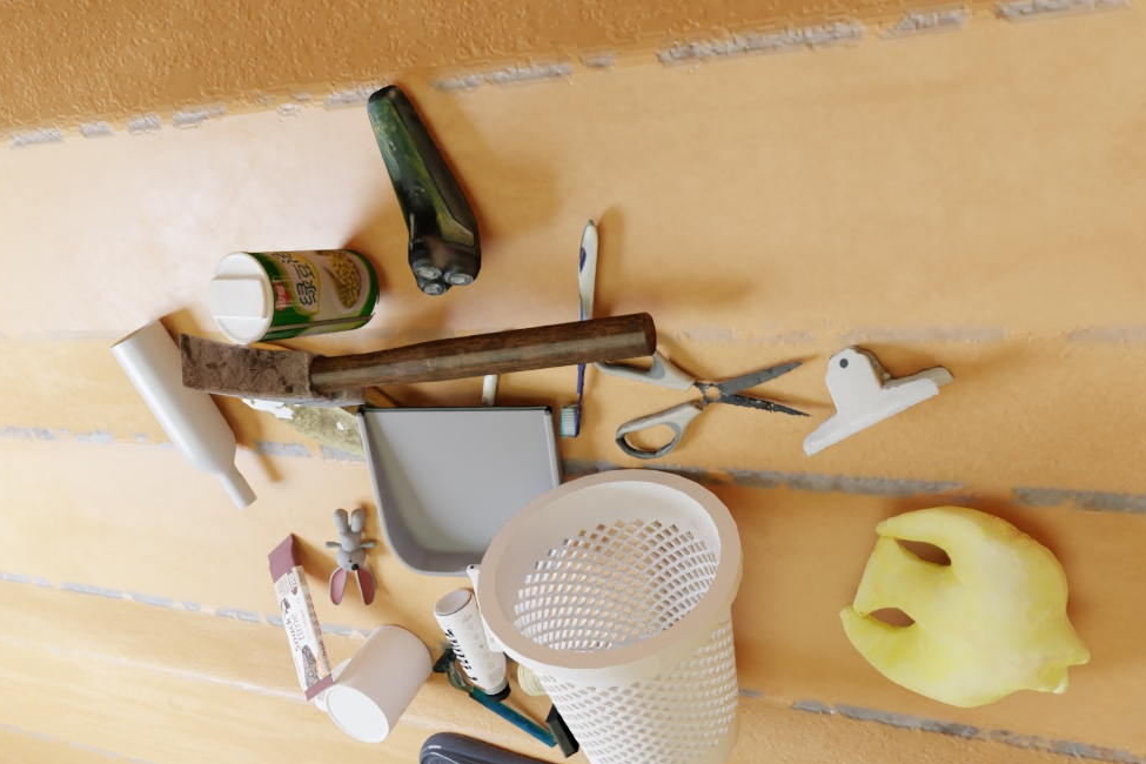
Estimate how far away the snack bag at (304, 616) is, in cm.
107.8
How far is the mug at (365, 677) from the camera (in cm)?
108.8
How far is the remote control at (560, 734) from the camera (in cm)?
95.1
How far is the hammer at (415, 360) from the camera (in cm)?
75.9
